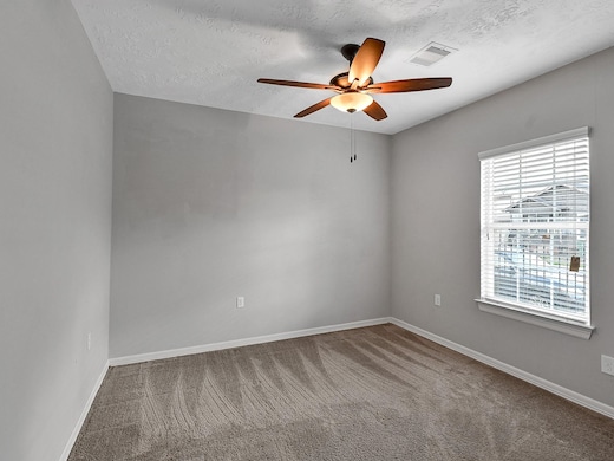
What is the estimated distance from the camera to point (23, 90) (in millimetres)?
1437

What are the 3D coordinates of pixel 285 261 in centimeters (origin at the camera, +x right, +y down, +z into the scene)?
(-26, 38, 409)

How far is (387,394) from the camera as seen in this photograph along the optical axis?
2.72 meters

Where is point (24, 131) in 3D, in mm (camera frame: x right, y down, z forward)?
(-1175, -410, 1447)

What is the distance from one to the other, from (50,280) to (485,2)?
2855mm

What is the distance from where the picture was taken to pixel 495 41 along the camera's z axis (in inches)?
93.4

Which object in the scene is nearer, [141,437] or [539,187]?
[141,437]

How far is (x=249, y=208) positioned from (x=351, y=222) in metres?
1.39

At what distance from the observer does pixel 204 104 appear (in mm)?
3676

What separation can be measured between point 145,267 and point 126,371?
0.98 meters

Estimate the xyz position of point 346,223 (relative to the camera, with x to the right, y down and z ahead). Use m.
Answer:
(0.53, -0.08, 4.47)

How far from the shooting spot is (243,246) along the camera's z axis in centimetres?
388

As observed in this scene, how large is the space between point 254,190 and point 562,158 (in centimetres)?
295

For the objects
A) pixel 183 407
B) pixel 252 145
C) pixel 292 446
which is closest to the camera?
pixel 292 446

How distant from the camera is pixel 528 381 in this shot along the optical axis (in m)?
2.88

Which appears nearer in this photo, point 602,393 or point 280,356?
point 602,393

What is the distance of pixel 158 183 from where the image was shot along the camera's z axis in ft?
11.5

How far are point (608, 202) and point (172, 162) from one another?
380 centimetres

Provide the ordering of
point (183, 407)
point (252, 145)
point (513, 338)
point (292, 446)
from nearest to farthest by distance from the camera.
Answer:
point (292, 446) → point (183, 407) → point (513, 338) → point (252, 145)

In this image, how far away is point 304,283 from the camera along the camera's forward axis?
4.19m

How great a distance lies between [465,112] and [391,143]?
1.27 metres

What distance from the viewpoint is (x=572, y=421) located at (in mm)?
2287

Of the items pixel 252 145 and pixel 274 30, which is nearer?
pixel 274 30
